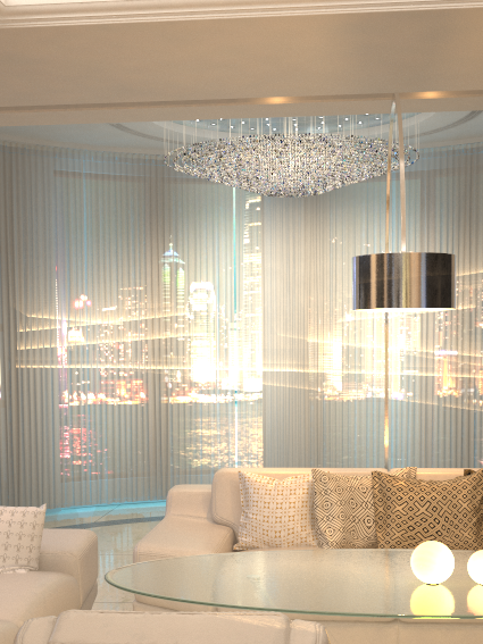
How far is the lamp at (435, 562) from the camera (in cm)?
337.1
